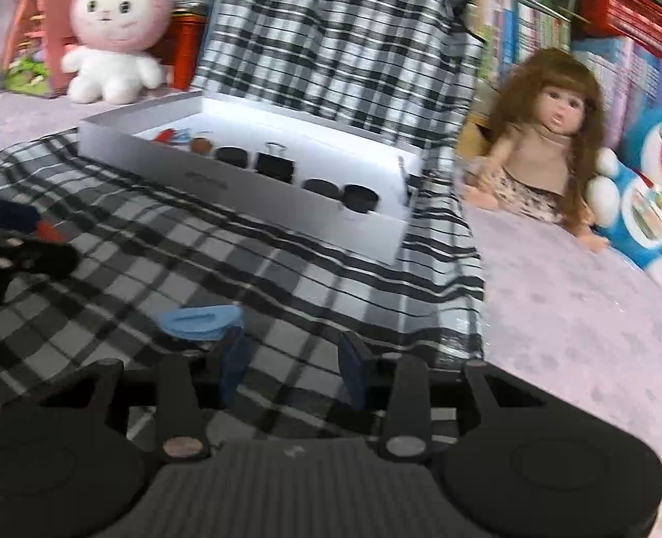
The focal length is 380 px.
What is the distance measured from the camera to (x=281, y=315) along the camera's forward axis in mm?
201

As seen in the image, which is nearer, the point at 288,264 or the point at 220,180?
the point at 288,264

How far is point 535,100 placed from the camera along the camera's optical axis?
39.5cm

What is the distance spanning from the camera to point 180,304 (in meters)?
0.185

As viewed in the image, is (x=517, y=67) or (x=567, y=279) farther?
(x=517, y=67)

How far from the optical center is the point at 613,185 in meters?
0.388

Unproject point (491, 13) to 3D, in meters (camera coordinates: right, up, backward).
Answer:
(0.268, 0.399, -0.470)

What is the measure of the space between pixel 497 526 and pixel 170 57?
696mm

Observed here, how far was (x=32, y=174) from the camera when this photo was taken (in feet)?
0.819

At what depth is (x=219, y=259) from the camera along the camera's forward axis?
0.222 m

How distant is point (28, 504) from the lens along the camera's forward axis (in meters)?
0.033

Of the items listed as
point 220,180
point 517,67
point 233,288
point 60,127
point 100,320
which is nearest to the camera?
point 100,320

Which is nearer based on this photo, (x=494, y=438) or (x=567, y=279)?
(x=494, y=438)

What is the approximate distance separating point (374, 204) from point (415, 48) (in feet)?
0.958

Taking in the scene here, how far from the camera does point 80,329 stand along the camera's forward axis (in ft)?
0.502

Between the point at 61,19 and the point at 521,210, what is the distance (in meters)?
0.769

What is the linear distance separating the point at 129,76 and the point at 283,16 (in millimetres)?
252

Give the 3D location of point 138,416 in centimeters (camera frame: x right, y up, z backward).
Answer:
(-7.5, -6.1, -13.1)

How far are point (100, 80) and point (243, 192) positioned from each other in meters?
0.414

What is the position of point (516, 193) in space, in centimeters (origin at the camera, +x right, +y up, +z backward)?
(24.2, 9.3, -44.7)

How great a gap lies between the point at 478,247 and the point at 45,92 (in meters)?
0.677

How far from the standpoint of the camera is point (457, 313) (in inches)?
8.58

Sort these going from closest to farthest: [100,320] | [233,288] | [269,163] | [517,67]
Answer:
[100,320] → [233,288] → [269,163] → [517,67]
